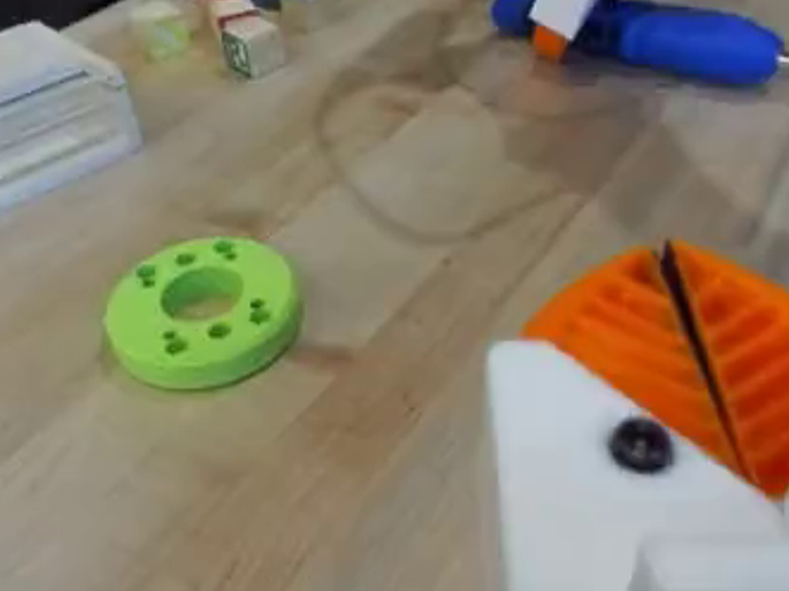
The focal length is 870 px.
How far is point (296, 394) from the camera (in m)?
0.381
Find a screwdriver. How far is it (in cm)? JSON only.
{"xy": [701, 44], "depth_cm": 56.6}
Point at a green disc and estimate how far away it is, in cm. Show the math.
Position in the image: (203, 308)
Edge pixels: (106, 313), (299, 313)
Size in pixels = 299 − 106 = 193 px
True size ≈ 8.8 cm
Distance from the camera = focal length × true size / size in pixels = 870 × 8.8 / 193 = 39.7 cm
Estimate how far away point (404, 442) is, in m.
0.359
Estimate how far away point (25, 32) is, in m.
0.553
